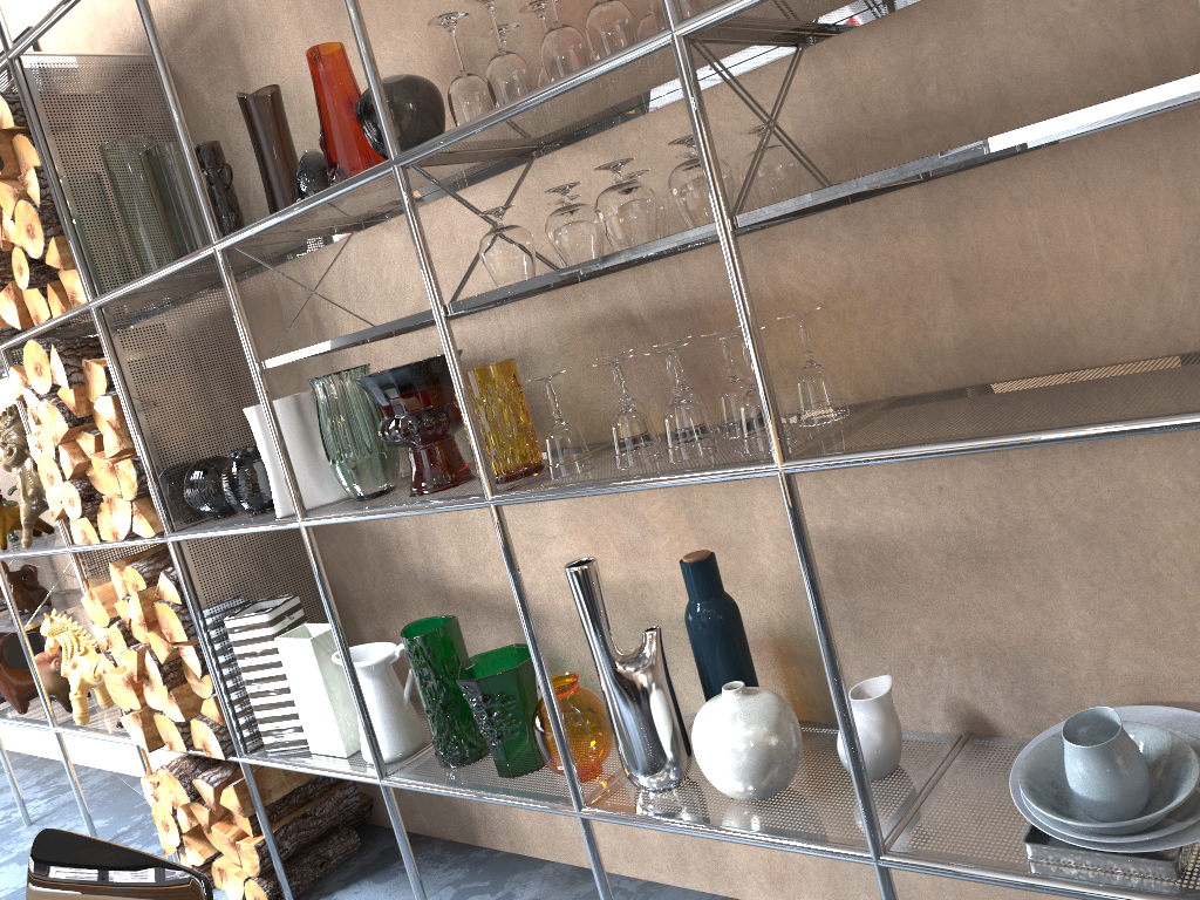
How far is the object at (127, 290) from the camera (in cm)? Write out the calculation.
Endpoints: (65, 290), (187, 282)
Real size: about 30.2 cm
Size in the image = sqrt((187 - 65)^2 + (290 - 282)^2) = 122 px
Focal length: about 1040 px
Distance = focal length * real size / size in the image = 1040 * 30.2 / 122 = 257.4 cm
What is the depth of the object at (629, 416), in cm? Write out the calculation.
Endpoints: (609, 356), (643, 474)
Real size: about 19.5 cm
Size in the image = sqrt((643 - 609)^2 + (474 - 356)^2) = 123 px
Distance = focal length * real size / size in the image = 1040 * 19.5 / 123 = 164.9 cm
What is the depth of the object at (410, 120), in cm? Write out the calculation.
Endpoints: (362, 131), (440, 92)
Real size: about 14.8 cm
Size in the image = sqrt((440 - 362)^2 + (131 - 92)^2) = 87 px
Distance = focal length * real size / size in the image = 1040 * 14.8 / 87 = 176.9 cm
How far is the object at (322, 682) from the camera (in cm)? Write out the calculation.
Endpoints: (302, 624), (344, 758)
Real size: about 32.5 cm
Size in the image = sqrt((344 - 302)^2 + (758 - 624)^2) = 140 px
Distance = focal length * real size / size in the image = 1040 * 32.5 / 140 = 241.4 cm
